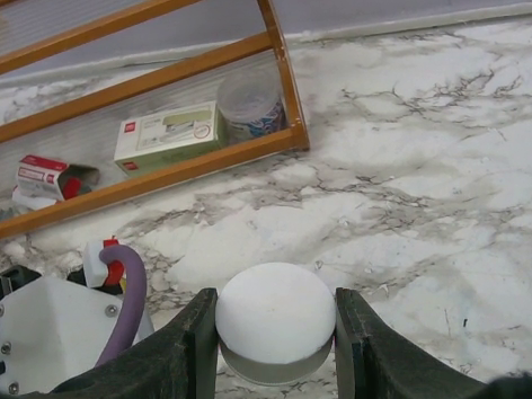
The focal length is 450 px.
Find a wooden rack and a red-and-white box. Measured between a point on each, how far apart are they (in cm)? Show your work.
Wooden rack: pixel (291, 139), depth ~ 41.5 cm
Red-and-white box: pixel (47, 178), depth ~ 45.3 cm
Gap in the image plane ~ 25.3 cm
Depth gap = 45.3 - 41.5 = 3.8 cm
Straight-line distance = sqrt(gap in the image plane**2 + depth gap**2) = sqrt(25.3**2 + 3.8**2) = 25.6 cm
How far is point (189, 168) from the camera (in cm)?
42.7
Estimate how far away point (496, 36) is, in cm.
45.1
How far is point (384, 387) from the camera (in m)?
0.07
